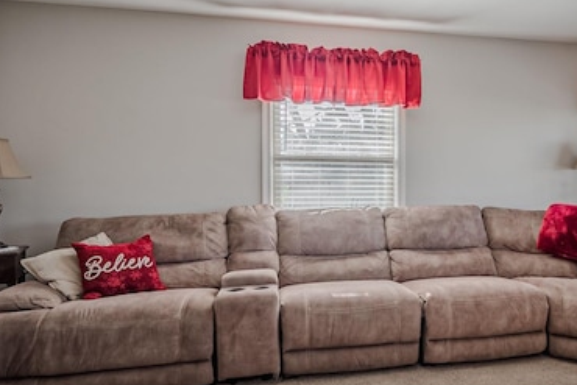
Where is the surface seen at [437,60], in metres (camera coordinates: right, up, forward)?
(1.33, 1.18, 3.69)

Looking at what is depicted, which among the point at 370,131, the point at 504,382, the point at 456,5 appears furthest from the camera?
the point at 370,131

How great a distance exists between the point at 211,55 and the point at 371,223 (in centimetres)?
183

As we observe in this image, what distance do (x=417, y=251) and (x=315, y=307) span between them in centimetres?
111

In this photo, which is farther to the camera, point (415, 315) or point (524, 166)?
point (524, 166)

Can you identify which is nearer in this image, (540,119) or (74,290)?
(74,290)

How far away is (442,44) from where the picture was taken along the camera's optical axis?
3.69 meters

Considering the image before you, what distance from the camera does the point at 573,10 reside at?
3066 millimetres

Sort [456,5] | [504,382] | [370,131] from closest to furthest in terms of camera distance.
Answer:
[504,382], [456,5], [370,131]

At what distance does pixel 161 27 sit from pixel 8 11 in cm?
104

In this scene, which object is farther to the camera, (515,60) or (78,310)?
(515,60)

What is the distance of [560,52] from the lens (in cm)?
377

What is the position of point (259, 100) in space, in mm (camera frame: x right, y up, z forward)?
(-207, 742, 3543)

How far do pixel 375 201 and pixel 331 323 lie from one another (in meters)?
1.44

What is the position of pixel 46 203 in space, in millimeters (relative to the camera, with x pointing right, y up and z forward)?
(-1747, -80, 3440)

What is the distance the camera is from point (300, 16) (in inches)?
135

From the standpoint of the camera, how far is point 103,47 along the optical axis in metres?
3.45

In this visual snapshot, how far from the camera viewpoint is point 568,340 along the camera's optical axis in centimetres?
252

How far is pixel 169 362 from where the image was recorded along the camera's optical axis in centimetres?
237

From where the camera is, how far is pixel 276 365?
247cm

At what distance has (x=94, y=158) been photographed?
136 inches

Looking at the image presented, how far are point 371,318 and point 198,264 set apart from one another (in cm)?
127

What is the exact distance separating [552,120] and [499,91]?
1.95 feet
